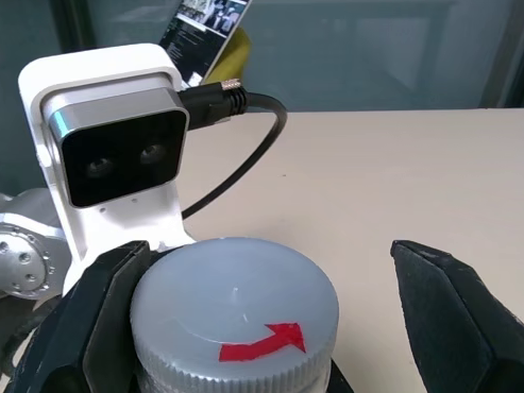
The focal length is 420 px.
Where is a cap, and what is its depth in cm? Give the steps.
Location: (235, 284)
Edge pixels: (130, 318), (335, 339)
Apparent span = √((335 − 130)² + (339 − 318)²) = 206 px
Physical span ≈ 4.9 cm
Depth = focal length × physical span / apparent span = 420 × 4.9 / 206 = 10.0 cm
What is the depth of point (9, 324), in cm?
125.6
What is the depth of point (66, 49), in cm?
105.6
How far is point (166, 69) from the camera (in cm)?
15.6
